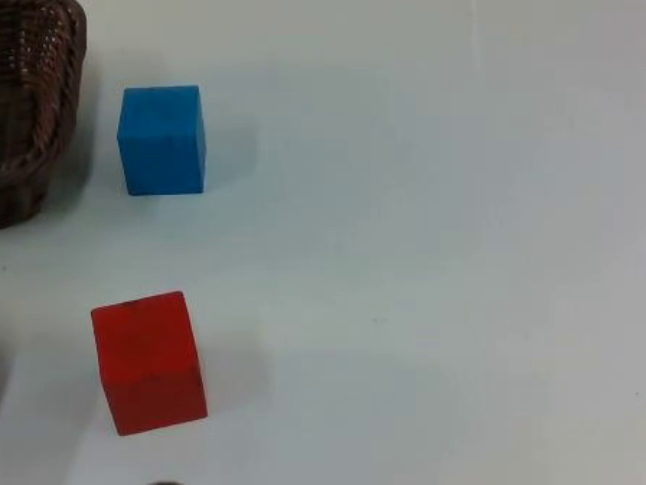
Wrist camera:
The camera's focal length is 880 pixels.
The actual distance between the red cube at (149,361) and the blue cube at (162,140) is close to 169 mm.
